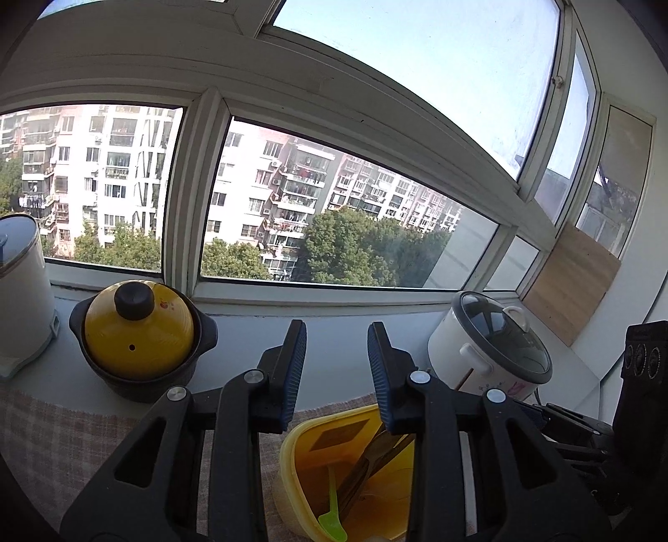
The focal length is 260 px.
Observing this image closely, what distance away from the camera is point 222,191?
362 mm

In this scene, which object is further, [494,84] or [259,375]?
[494,84]

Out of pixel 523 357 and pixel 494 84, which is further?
pixel 494 84

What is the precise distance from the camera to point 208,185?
1.082 feet

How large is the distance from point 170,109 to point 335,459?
506 mm

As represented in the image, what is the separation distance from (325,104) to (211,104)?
0.146 m

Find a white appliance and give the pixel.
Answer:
[21, 300]

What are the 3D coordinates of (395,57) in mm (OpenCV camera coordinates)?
(107, -366, 340)

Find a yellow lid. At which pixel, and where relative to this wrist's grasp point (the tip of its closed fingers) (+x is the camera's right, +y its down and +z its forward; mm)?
(138,333), offset (-201, 38, 69)

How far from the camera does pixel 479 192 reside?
1.713ft

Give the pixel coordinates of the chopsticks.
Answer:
(367,462)

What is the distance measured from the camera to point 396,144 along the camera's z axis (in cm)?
36.5

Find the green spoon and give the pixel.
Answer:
(332, 517)

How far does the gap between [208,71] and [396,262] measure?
56.1 centimetres

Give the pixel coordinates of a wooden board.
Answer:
[571,287]

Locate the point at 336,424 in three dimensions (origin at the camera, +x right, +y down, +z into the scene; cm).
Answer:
(0.2, 13.2, 18.1)

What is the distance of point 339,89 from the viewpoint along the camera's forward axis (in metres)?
0.283

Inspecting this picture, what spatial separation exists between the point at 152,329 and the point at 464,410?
277 mm

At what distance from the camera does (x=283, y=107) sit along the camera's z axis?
27.6cm

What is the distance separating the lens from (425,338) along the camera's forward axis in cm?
57.4

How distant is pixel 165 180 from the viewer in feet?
1.024

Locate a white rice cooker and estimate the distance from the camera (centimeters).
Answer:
(488, 359), 32.6 centimeters

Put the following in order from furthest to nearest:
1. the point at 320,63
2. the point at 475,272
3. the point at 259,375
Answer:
1. the point at 475,272
2. the point at 320,63
3. the point at 259,375
